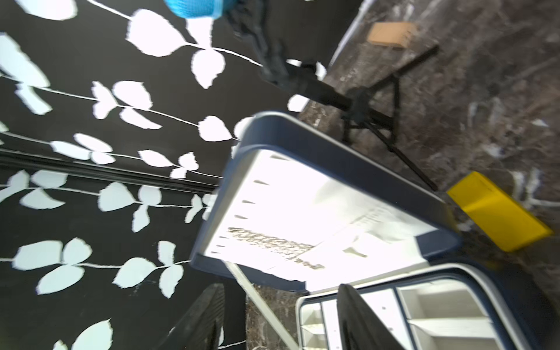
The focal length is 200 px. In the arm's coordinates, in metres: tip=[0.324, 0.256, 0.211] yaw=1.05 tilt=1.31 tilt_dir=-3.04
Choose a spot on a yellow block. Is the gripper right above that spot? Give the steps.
Yellow block: at (496, 212)
Spot straight below the gripper: (438, 289)
Offset right in the picture ~ 0.032 m
Offset up in the picture ~ 0.053 m
Picture right, in the arm's axes = (cos(yaw), sin(yaw)) = (cos(1.05), sin(1.05)) = (0.498, 0.867)
Picture up, in the arm's axes = (-sin(yaw), cos(yaw)) = (-0.867, 0.498)
Move = offset right * picture right + offset up * picture up = 0.032 * (0.498, 0.867) + 0.053 * (-0.867, 0.498) = (-0.030, 0.054) m
Target = tip + move = (0.324, 0.256) + (-0.030, 0.054) = (0.294, 0.310) m
Distance to move = sqrt((-0.030)**2 + 0.054**2) = 0.062 m
Lined up (within 0.02 m)? 0.062 >= 0.02, so no
